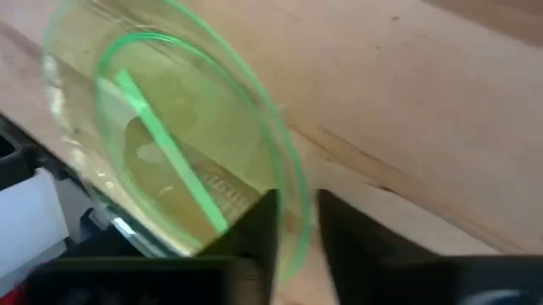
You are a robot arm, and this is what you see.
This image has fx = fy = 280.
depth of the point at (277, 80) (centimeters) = 9.4
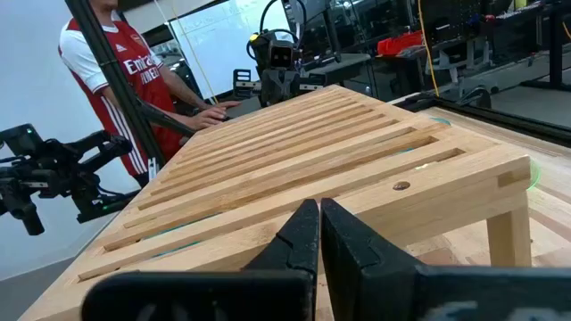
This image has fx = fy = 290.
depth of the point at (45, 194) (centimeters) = 74.4
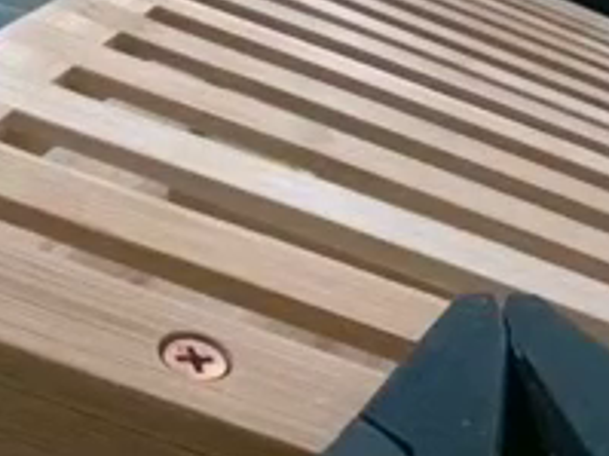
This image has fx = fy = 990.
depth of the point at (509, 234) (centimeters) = 19.3
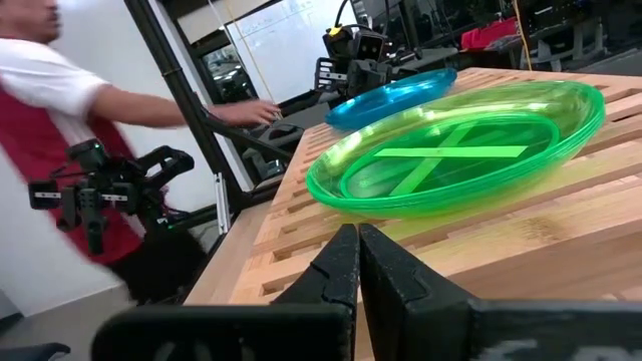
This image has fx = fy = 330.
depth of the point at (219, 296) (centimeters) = 48.6
